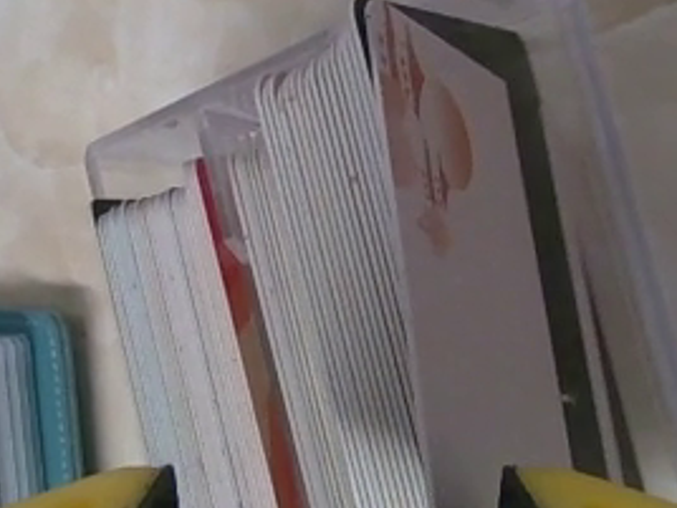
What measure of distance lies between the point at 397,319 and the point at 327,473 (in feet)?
0.087

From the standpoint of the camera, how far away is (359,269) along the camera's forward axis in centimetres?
12.5

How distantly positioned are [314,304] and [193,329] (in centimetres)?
3.0

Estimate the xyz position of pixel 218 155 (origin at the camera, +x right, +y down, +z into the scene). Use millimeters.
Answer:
(-18, -15, 146)

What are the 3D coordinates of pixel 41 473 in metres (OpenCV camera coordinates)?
(-0.073, 0.053, 0.251)

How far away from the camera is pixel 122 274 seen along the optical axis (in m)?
0.160

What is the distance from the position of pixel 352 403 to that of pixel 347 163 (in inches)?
1.20

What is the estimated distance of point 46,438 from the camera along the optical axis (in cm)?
24.8

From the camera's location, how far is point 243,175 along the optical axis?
0.141m

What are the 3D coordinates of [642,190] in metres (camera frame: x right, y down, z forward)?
(0.052, -0.011, 0.170)

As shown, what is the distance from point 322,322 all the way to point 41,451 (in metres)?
0.145

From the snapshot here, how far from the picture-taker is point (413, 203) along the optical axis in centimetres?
11.1

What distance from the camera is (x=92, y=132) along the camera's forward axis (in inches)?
9.46

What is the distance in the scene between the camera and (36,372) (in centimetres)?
24.8

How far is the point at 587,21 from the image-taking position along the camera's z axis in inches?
6.70

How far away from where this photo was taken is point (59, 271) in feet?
0.830

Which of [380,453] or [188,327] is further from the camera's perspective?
[188,327]

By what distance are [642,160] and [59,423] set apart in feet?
0.497

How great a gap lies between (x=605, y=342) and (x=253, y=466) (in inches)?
2.57
